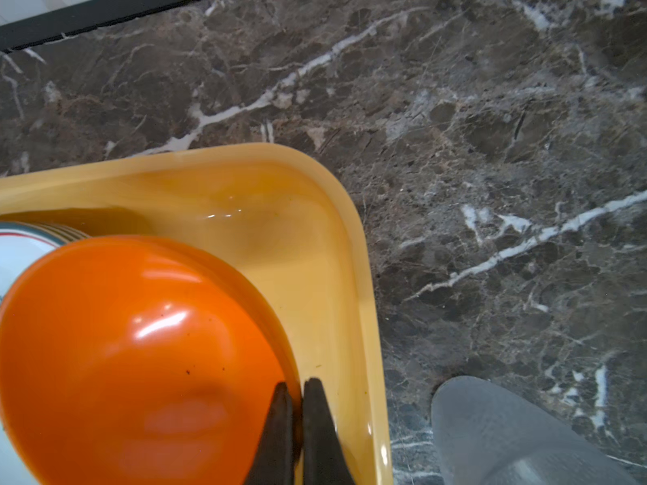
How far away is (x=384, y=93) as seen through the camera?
0.191 m

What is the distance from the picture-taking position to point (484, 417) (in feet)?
0.480

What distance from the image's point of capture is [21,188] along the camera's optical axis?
0.127m

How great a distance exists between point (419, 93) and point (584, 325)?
18.1 centimetres

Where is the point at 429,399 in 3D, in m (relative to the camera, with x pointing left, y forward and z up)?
(-0.074, 0.201, -0.104)

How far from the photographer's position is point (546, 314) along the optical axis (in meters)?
0.196

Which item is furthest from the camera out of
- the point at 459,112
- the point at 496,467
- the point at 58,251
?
the point at 459,112

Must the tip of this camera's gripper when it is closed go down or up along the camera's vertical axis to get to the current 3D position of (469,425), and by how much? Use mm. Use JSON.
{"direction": "down", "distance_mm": 39}

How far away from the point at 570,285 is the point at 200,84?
288mm

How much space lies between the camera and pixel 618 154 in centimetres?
19.0

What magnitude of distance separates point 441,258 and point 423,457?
0.135 metres

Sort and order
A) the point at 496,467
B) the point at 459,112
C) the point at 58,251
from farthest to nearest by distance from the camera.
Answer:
the point at 459,112
the point at 496,467
the point at 58,251

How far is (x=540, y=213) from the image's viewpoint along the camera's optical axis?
19.3 centimetres

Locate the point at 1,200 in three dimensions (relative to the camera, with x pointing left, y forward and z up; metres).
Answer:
(0.182, 0.137, 0.022)

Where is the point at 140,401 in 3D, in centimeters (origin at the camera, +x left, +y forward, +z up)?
(7.8, 10.9, -6.3)

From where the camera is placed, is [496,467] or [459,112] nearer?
[496,467]

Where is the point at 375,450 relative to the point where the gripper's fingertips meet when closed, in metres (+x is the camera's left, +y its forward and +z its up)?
(-0.033, 0.034, -0.040)

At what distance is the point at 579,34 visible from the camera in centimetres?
18.7

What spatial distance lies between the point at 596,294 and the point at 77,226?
1.178 ft

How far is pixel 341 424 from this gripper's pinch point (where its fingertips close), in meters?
0.129

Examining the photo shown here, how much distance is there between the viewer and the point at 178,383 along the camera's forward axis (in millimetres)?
110

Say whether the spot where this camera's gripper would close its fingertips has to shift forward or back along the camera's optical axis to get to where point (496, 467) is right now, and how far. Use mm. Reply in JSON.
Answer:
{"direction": "forward", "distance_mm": 31}

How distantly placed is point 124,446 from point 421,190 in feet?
0.678

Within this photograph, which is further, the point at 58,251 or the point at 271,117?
the point at 271,117

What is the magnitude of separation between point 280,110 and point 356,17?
78mm

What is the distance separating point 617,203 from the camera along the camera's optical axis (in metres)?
0.191
